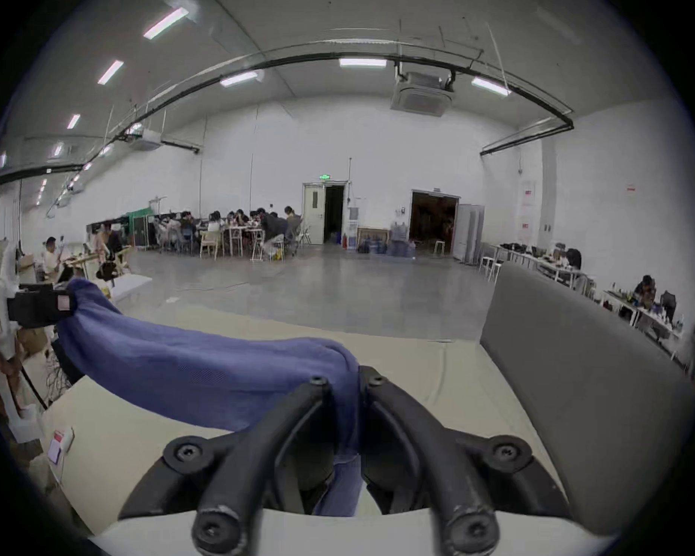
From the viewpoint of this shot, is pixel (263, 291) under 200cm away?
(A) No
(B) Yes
(A) No
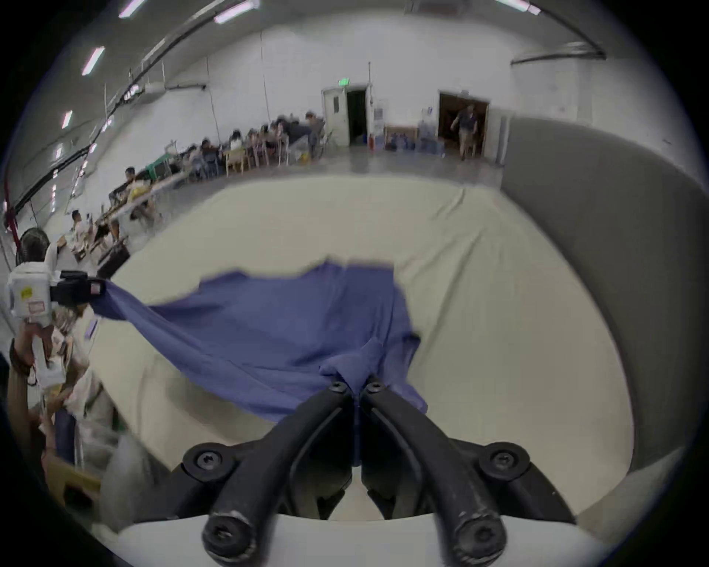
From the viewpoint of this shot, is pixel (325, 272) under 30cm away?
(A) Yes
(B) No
(B) No
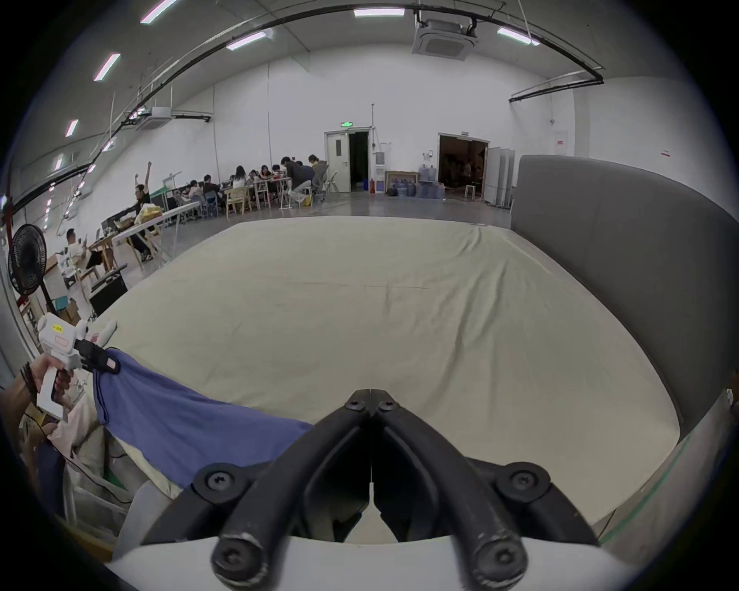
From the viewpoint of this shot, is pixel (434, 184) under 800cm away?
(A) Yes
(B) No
(A) Yes
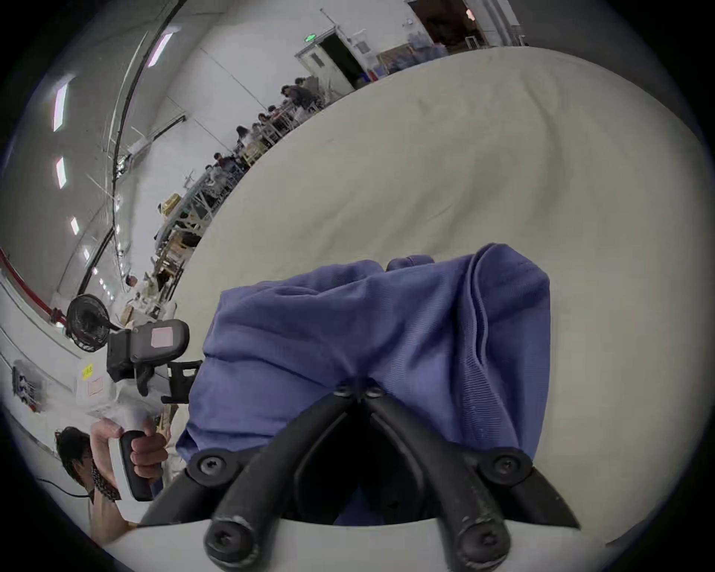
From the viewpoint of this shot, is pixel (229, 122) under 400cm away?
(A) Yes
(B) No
(B) No
